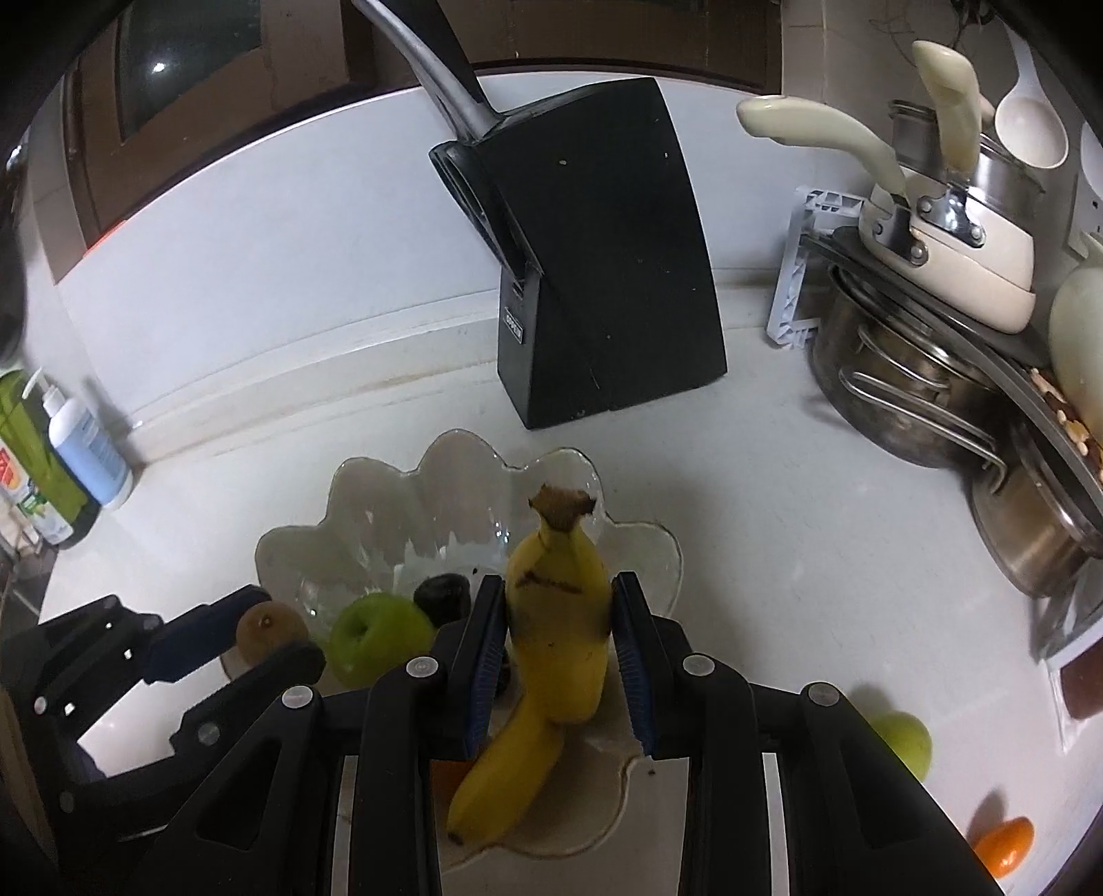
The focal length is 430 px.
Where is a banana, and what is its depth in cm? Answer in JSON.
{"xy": [557, 577], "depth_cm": 9.8}
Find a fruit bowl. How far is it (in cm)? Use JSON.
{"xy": [392, 530], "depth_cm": 20.8}
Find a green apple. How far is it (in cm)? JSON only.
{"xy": [380, 630], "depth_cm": 15.3}
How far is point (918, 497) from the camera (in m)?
0.24
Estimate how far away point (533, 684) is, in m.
0.12
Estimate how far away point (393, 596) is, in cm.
17.0
